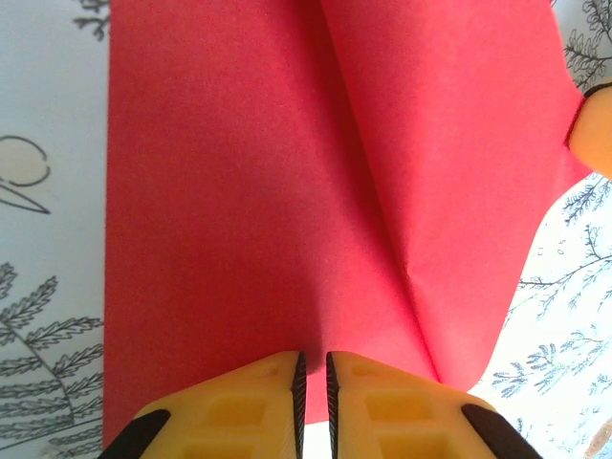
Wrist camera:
Prompt: Say whether pixel <391, 33> sits closer to the lens than pixel <463, 362> does.
Response: Yes.

Prompt: Looking at this photo, what's the depth of pixel <221, 213>, in centimeters? Roughly is fine.
Response: 7 cm.

Prompt: Pixel <52, 72> is how far from the camera, in centimeters? Roughly is fine.
Response: 5 cm.

Prompt: Give the depth of pixel <545, 307> relative to the camera. In centimeters, please. Roughly is fine.
Response: 15 cm.

Prompt: How long would a straight line from pixel <221, 213> to pixel <545, 307> be, in centimeters? Roughly is fine.
Response: 14 cm.

Prompt: what is distance of pixel <85, 220> to the camera
In centimeters, please. Roughly is fine.
Response: 6 cm.

Prompt: What is the depth value of pixel <280, 378>, in centimeters? Roughly is fine.
Response: 7 cm.

